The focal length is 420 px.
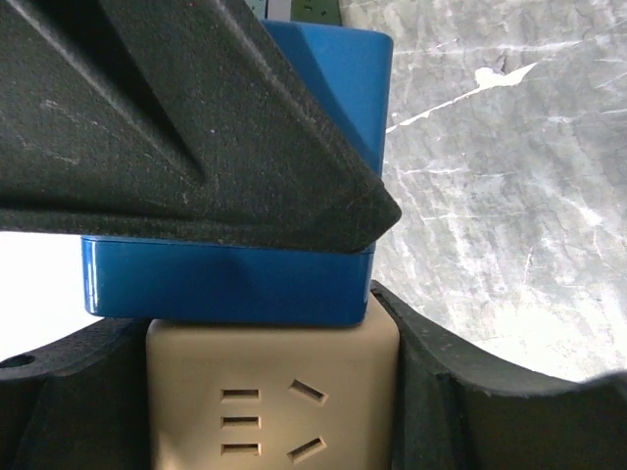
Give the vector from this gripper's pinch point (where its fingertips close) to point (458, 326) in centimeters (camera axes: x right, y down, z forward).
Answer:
(10.5, 4.1, 12.6)

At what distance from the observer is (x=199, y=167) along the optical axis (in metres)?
0.070

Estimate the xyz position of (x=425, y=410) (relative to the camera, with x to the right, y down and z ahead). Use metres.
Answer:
(0.021, 0.033, 0.079)

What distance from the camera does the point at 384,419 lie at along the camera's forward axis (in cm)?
9.4

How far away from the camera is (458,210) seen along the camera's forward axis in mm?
267

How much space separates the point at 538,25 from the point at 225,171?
224mm

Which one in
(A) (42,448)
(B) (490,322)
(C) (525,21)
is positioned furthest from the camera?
(B) (490,322)

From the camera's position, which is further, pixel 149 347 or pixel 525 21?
pixel 525 21

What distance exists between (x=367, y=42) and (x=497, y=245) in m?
0.200

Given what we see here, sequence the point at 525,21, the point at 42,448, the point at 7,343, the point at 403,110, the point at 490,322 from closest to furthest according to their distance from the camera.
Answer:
the point at 42,448
the point at 525,21
the point at 490,322
the point at 403,110
the point at 7,343

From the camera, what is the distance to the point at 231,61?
6.7 cm

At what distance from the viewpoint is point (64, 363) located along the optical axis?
73mm

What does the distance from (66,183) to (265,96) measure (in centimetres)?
3.5

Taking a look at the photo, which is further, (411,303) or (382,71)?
(411,303)

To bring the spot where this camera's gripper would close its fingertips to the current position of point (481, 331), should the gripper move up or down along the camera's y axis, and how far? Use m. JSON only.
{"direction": "down", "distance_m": 0.041}

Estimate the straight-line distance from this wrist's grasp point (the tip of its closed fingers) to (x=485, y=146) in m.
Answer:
0.166

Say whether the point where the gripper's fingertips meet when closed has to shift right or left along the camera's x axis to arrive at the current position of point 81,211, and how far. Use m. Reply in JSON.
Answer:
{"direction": "left", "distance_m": 0.026}

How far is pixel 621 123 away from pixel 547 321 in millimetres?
106

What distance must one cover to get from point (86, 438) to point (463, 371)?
6.6 centimetres

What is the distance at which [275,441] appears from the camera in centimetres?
9.0

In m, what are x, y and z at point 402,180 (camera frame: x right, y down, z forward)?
(0.061, -0.037, 0.294)

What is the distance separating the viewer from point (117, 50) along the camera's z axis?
0.208 feet

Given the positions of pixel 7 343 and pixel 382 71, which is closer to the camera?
pixel 382 71

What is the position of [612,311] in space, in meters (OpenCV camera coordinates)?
(0.148, 0.038, 0.212)

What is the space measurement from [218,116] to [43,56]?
2.7cm

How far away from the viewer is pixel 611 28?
7.90 inches

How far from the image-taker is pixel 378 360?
90 millimetres
